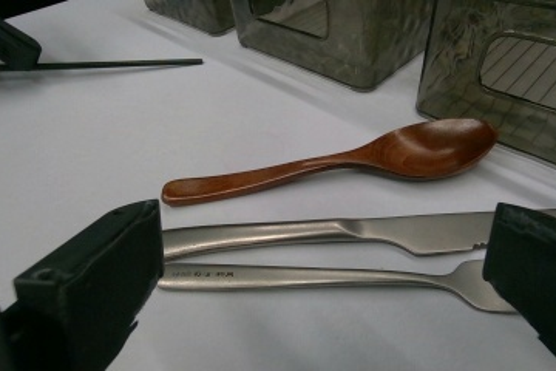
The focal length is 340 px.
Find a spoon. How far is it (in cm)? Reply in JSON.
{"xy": [427, 150], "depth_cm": 17.7}
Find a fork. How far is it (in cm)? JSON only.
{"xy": [201, 277], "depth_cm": 15.3}
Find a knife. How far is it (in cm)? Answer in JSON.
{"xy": [437, 234], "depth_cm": 15.4}
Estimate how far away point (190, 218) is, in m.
0.180
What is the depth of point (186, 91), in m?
0.270
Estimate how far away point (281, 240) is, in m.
0.162
